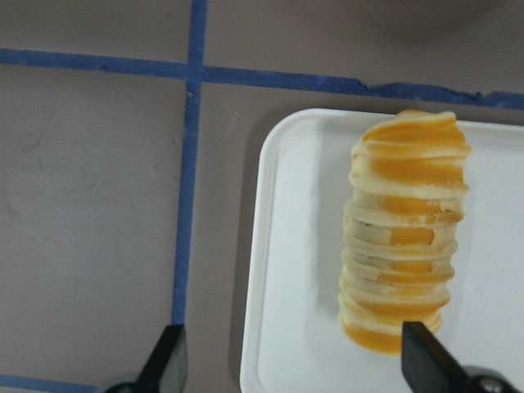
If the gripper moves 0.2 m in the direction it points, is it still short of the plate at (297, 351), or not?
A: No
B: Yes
A
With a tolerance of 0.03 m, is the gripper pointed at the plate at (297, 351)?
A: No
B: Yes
A
